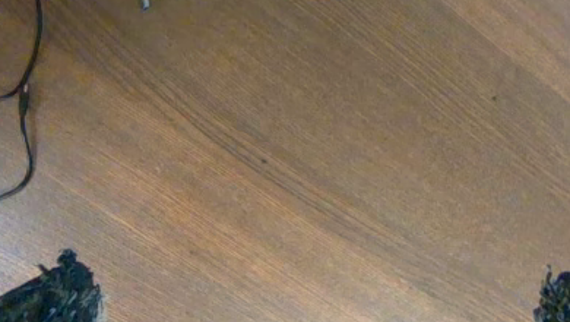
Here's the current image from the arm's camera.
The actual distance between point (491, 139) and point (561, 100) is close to 11 centimetres.
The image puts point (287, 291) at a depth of 48 centimetres.
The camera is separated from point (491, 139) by 51 centimetres.
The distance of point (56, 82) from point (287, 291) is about 29 centimetres.
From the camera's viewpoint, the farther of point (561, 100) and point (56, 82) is point (561, 100).
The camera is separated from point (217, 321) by 47 centimetres.
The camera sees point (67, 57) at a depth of 45 centimetres.
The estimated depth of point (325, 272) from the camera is 48 centimetres.
